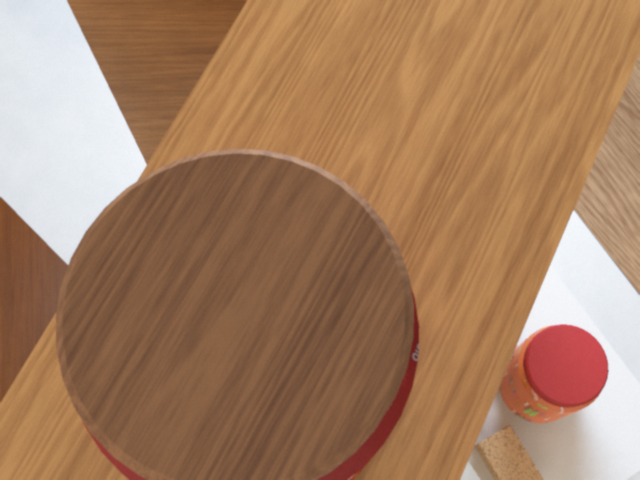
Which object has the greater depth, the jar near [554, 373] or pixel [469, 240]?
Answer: Farther: the jar near [554, 373]
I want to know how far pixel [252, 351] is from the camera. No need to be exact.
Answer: Estimated at 16 cm.
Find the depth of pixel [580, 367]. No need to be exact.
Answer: Approximately 79 cm.
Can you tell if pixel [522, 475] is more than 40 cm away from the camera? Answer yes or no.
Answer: Yes.
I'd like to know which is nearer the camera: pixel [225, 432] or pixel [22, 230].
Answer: Pixel [225, 432] is nearer the lens.
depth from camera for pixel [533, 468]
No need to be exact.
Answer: Around 85 cm.
